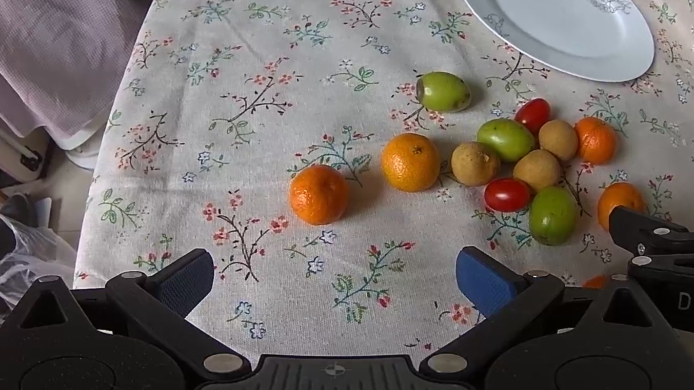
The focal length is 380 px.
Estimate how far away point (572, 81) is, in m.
0.26
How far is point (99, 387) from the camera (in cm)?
4.6
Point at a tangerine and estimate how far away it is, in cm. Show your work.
Position in the image: (319, 190)
Opposite edges: (318, 164), (318, 225)
Size in pixels = 225 - 164 = 61 px
Physical size ≈ 3.3 cm
Depth = focal length × physical size / size in pixels = 380 × 3.3 / 61 = 20.6 cm
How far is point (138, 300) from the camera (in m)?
0.08
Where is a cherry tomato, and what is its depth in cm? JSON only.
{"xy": [508, 195], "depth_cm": 19.9}
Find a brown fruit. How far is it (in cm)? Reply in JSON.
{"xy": [539, 169], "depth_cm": 19.9}
